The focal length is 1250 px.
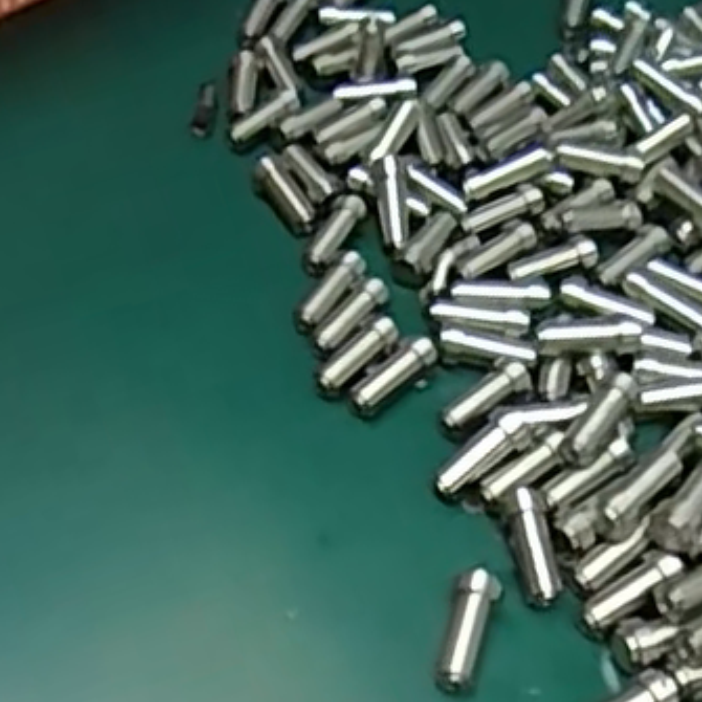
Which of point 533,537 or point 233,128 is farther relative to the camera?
point 233,128

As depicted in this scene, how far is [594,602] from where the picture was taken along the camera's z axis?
291 mm

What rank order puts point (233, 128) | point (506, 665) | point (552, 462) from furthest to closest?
point (233, 128), point (552, 462), point (506, 665)

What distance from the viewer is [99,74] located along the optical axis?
0.455m

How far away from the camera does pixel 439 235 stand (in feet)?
1.212

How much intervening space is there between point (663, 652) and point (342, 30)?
0.244 metres

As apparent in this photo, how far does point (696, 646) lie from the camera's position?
272mm

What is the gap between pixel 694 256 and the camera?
36.7 centimetres

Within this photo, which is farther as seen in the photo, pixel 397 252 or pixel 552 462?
pixel 397 252

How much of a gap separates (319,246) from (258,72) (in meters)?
0.085

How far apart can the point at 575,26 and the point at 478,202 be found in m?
0.104

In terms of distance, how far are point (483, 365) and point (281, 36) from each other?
158mm

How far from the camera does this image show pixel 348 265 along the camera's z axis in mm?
358

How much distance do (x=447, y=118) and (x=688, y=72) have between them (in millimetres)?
78

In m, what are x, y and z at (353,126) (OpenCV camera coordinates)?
(0.001, -0.072, 0.399)

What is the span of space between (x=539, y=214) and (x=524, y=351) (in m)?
0.056

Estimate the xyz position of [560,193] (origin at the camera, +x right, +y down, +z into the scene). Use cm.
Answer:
(6.4, -4.8, 38.1)

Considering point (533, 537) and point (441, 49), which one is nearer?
point (533, 537)

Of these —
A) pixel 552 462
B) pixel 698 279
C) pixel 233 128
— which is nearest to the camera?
pixel 552 462

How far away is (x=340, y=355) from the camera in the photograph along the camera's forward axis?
0.337 metres

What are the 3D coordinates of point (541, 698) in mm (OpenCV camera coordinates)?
(42, 77, 281)

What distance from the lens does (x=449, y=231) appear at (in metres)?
0.370

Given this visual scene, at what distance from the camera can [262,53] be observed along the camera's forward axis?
1.385 feet
